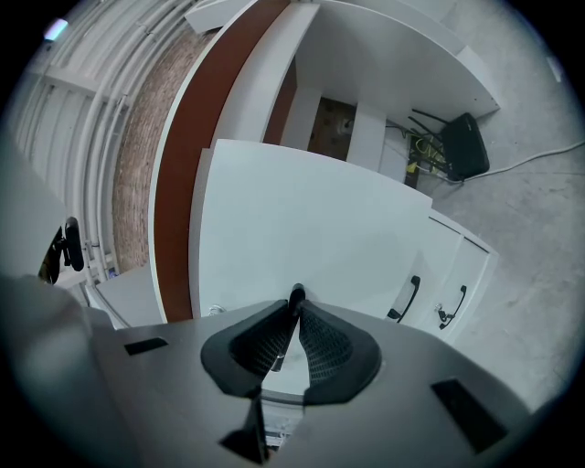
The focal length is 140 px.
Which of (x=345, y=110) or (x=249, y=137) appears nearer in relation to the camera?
(x=249, y=137)

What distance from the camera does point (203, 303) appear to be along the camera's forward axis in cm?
11.7

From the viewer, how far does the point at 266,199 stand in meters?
0.106

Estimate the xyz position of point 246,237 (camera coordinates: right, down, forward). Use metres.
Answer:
(-0.038, 0.004, 0.110)

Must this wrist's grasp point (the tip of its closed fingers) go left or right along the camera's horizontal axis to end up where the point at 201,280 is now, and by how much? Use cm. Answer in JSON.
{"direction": "left", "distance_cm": 8.1}

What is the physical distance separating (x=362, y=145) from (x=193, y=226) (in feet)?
2.167

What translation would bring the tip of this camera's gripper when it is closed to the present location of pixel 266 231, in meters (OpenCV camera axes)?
(-0.014, -0.054, 0.003)

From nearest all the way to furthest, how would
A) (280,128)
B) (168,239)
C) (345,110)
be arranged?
1. (168,239)
2. (280,128)
3. (345,110)

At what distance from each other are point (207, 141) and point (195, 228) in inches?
5.01

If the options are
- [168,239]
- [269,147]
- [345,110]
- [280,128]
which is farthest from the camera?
[345,110]

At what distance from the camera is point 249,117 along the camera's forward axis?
15.4 cm

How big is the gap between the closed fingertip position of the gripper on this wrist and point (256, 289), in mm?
27

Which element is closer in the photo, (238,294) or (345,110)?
(238,294)

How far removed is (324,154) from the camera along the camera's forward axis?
62.9 centimetres

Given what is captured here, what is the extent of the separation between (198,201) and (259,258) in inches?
5.27

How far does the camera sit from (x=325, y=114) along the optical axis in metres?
0.573

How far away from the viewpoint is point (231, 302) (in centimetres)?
11.6

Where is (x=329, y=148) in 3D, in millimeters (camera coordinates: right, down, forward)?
(181, -420, 620)

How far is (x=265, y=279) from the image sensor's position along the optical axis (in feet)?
0.375

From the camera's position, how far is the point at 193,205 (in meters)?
0.170

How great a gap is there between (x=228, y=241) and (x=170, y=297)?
0.161 meters

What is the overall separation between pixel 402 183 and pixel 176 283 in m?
0.889

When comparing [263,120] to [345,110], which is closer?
[263,120]

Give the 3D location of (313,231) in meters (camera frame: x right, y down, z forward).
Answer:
(0.016, -0.001, 0.109)

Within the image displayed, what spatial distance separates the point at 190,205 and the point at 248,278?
144 mm

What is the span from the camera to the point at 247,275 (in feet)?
0.374
